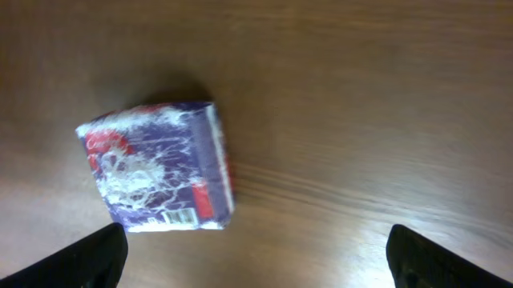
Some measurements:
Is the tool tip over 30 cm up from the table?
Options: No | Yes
No
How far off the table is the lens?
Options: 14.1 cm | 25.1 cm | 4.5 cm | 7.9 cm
25.1 cm
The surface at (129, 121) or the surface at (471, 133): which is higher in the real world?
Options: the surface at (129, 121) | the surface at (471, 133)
the surface at (129, 121)
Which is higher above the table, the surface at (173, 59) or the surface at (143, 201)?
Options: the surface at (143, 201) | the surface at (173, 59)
the surface at (143, 201)
